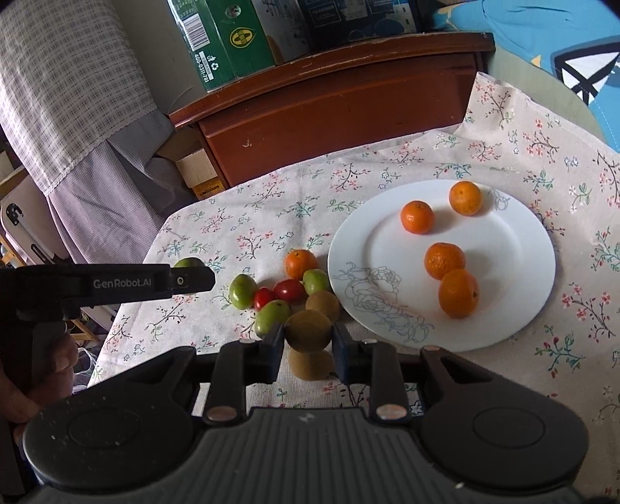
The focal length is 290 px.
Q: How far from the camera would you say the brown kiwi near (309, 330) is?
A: 13.2 cm
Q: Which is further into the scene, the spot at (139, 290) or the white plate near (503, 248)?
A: the white plate near (503, 248)
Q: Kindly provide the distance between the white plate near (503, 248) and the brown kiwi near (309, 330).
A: 19.4 cm
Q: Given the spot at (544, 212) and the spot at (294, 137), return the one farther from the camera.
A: the spot at (294, 137)
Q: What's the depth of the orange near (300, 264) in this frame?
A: 25.9 cm
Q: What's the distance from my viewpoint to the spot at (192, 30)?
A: 28.0 cm
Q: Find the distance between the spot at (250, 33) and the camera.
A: 28.5 cm
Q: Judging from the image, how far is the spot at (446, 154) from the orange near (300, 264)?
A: 26.1 cm
